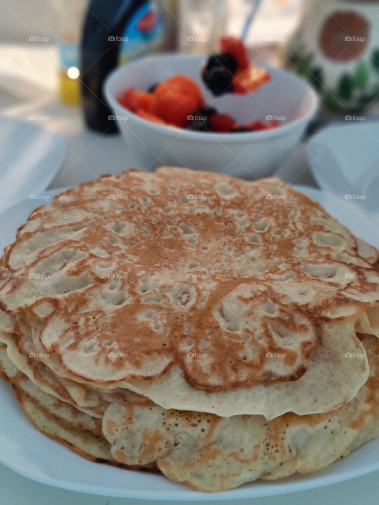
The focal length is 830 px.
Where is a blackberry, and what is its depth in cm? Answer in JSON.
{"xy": [220, 73], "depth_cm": 57.8}
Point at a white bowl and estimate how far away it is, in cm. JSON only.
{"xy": [207, 143], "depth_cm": 53.9}
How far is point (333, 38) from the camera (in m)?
0.63
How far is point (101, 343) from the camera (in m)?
0.40
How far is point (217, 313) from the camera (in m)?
0.41
